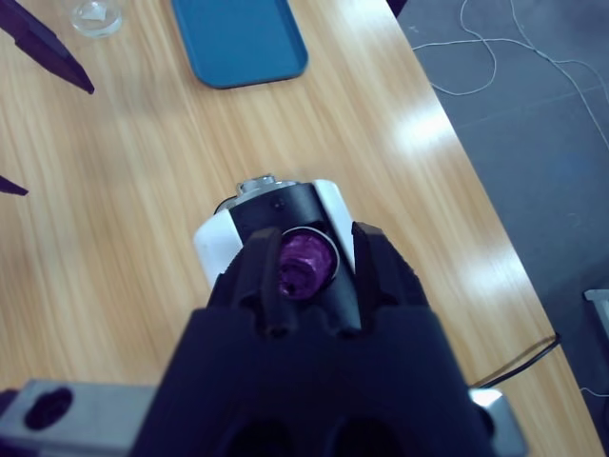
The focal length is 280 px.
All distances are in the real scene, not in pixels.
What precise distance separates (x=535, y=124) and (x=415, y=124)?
1544mm

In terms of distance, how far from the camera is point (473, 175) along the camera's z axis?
44.7 centimetres

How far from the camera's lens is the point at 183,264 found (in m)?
0.338

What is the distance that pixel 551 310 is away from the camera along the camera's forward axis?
130.4 cm

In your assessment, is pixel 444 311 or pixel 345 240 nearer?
pixel 345 240

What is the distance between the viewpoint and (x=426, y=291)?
394 millimetres

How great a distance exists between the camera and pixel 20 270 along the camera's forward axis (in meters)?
0.302

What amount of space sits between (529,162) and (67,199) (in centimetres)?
182.5

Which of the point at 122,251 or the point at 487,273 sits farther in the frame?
the point at 487,273

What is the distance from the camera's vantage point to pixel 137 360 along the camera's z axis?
30.9 centimetres

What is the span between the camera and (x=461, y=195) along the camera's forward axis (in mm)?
436

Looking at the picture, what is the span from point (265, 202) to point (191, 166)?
25.9 cm

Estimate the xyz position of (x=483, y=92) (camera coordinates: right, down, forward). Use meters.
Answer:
(0.895, -0.779, 1.464)

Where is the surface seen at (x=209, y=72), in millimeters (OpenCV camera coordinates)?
(-142, -234, 389)

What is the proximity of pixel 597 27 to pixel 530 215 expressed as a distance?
1734mm

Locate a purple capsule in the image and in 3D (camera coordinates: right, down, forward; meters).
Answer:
(302, 266), at (-0.005, 0.012, 0.140)

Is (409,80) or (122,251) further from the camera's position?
(409,80)

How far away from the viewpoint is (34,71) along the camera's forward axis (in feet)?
1.132
